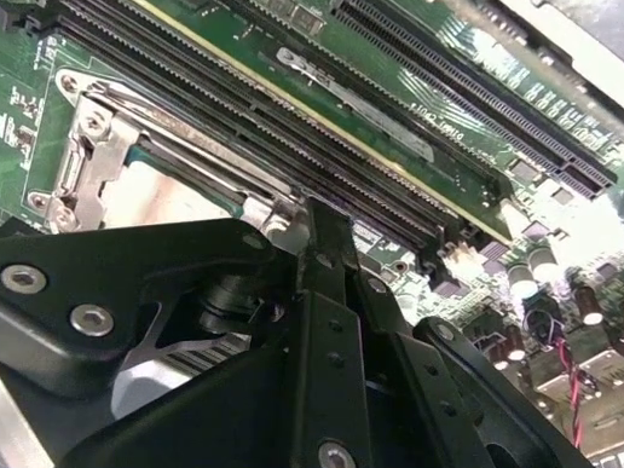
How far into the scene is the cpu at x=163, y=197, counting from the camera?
164 millimeters

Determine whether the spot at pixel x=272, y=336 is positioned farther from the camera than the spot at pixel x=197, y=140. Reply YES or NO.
NO

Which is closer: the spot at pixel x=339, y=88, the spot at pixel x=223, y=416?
the spot at pixel x=223, y=416

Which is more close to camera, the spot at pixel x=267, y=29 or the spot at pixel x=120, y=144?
the spot at pixel x=267, y=29

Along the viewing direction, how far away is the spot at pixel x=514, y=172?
147 millimeters

